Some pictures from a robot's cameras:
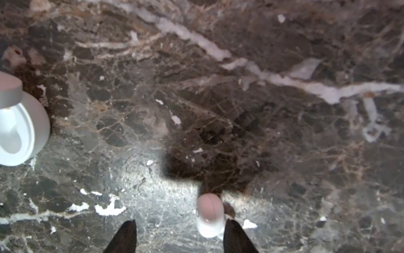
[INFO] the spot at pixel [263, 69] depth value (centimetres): 10
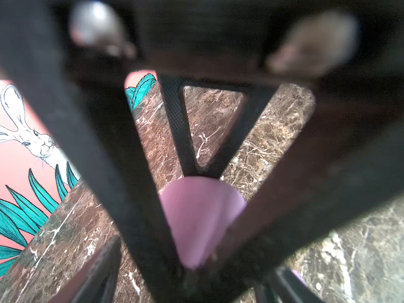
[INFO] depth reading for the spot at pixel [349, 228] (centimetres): 23
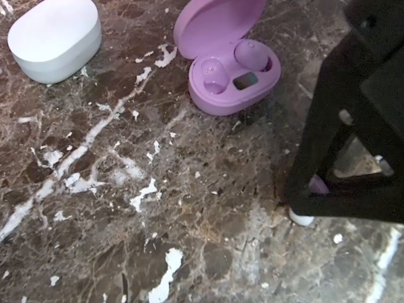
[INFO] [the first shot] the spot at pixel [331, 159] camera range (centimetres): 11
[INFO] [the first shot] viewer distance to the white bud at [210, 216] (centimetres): 11
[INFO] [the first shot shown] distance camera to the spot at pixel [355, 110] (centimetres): 10
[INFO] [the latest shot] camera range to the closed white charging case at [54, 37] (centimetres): 17
